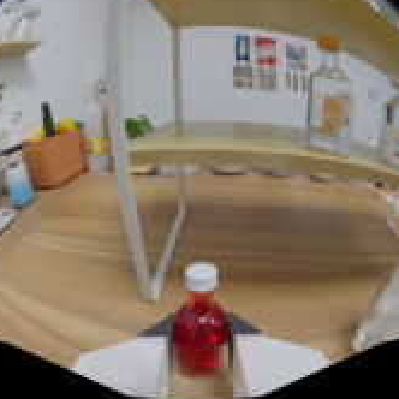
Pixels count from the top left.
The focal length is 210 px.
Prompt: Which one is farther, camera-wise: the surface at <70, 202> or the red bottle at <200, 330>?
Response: the surface at <70, 202>

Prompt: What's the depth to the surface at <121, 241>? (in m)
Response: 0.297 metres

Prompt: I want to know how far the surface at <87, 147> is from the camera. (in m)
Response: 0.568 metres

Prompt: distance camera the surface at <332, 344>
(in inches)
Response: 5.3 inches

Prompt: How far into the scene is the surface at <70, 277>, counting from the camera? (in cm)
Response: 22.2 centimetres

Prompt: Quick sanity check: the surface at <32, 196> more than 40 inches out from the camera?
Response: nope

